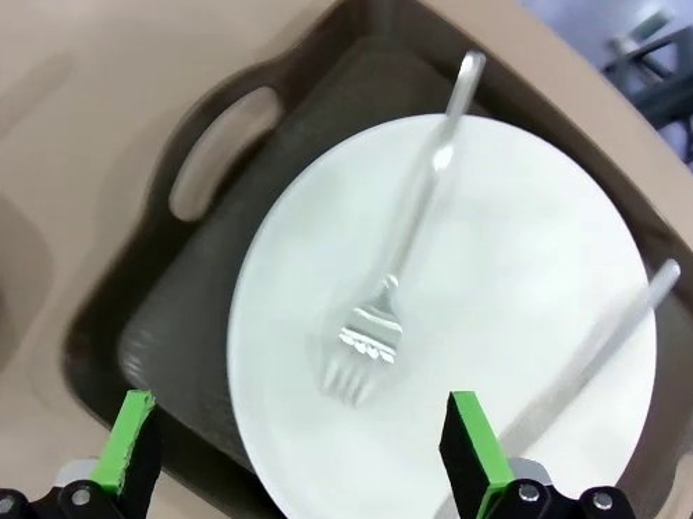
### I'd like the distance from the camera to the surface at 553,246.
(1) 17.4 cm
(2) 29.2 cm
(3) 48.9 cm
(2)

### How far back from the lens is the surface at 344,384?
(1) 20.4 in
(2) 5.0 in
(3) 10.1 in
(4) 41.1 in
(3)

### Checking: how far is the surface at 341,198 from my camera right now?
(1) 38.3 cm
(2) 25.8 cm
(2)

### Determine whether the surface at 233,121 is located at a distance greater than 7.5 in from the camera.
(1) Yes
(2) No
(1)

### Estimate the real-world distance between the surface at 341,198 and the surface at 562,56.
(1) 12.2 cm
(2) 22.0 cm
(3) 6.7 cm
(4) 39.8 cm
(2)

